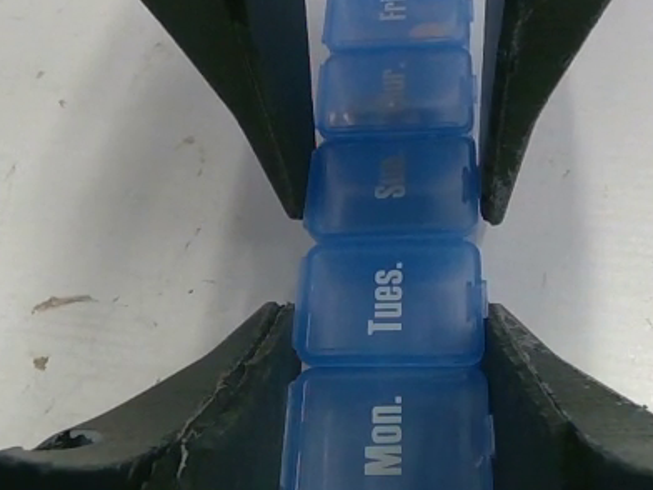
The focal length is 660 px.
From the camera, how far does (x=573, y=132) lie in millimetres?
174

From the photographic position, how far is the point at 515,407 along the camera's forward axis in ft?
0.341

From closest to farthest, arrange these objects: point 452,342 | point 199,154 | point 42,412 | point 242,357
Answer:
point 242,357 < point 452,342 < point 42,412 < point 199,154

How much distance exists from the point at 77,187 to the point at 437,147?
0.107 m

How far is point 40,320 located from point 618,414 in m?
0.146

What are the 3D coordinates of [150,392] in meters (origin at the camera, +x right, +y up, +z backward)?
(-0.025, -0.021, -0.096)

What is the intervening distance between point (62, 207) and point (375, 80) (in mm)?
97

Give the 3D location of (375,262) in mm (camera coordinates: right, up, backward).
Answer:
(11, -4, -141)

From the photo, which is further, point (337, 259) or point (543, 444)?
point (337, 259)

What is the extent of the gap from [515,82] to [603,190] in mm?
68

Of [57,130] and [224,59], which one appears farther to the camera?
[57,130]

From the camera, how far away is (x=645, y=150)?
0.168m

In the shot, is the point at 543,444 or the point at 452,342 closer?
the point at 543,444

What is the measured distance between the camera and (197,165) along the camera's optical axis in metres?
0.191

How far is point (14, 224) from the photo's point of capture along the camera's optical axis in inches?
7.60

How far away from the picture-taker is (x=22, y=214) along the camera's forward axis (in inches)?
7.64

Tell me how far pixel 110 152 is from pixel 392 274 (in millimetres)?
104

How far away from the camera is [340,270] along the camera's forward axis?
0.464 feet

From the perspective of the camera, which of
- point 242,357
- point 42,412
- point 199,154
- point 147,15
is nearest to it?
point 242,357

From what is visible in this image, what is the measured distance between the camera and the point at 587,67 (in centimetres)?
18.4

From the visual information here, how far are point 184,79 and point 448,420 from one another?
5.44 inches

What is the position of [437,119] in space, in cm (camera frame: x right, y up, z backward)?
(2.6, 3.0, -15.4)

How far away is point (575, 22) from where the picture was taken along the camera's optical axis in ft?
0.319
